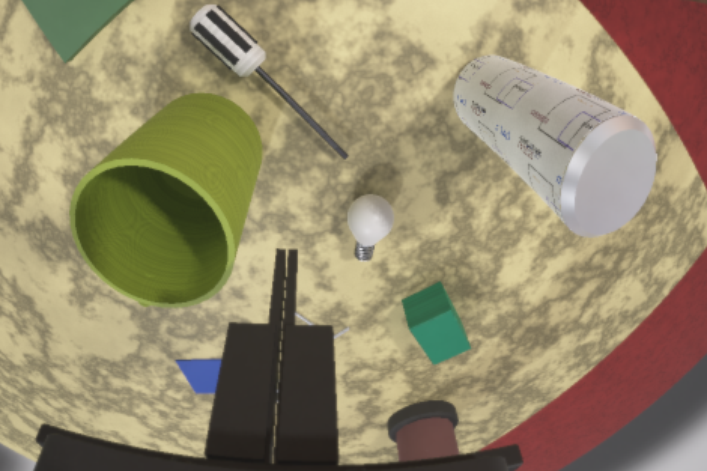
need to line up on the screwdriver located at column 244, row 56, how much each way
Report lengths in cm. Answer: Translate 2.9 cm left and 5.5 cm up.
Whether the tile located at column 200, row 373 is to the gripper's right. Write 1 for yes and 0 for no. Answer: 0
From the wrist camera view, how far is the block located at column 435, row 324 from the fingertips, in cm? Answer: About 19.4 cm.
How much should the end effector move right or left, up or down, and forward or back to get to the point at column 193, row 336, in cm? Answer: The fingertips need to go 10.0 cm left, 20.0 cm down and 11.9 cm forward.
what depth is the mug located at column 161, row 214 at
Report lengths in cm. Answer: 23.8 cm from the camera.
